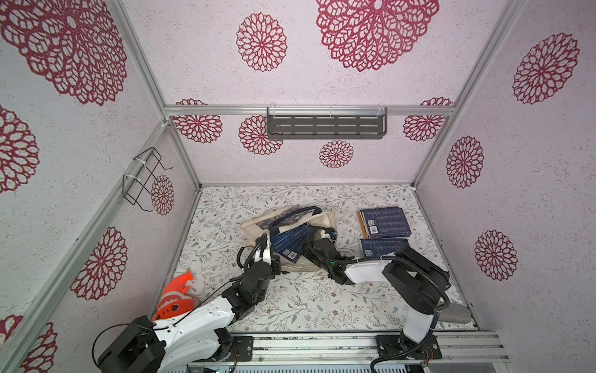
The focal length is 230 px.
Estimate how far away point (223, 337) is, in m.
0.649
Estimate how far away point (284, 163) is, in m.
1.178
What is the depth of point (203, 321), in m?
0.517
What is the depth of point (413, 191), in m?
1.237
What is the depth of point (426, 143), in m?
1.100
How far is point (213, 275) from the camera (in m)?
0.918
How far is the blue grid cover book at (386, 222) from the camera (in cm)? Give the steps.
Opposite edges: (365, 223), (407, 221)
Physical size: about 18.9 cm
Size in the image = sqrt((407 - 365)^2 + (223 - 221)^2) = 42 px
Depth = focal length * physical size / size in the image = 230 * 18.9 / 42 = 103.5 cm
